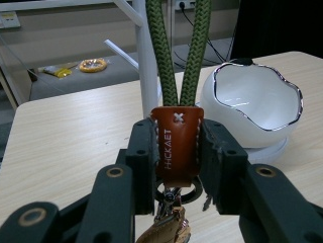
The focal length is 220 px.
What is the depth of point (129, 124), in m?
0.394
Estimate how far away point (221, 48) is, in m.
1.988
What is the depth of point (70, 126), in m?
0.392
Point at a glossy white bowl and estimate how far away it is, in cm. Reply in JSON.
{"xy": [253, 108], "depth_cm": 35.5}
